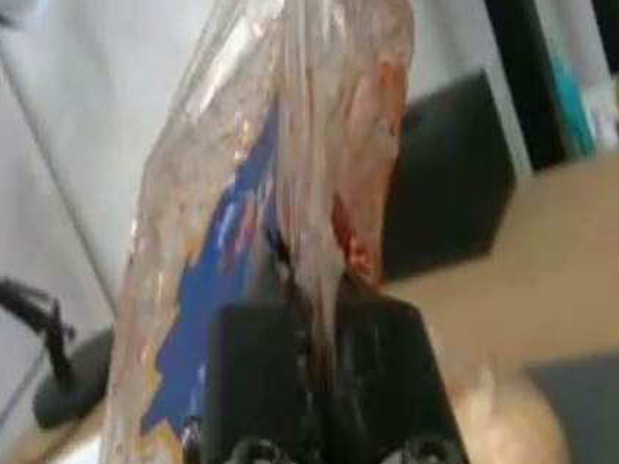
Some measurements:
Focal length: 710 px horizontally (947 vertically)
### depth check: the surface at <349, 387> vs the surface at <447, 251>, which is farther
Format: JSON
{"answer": "surface at <447, 251>"}

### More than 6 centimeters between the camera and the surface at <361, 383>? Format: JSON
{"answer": true}

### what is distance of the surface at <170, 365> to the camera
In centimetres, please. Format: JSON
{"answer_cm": 15.6}

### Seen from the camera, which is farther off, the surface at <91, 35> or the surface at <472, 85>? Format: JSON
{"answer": "surface at <91, 35>"}

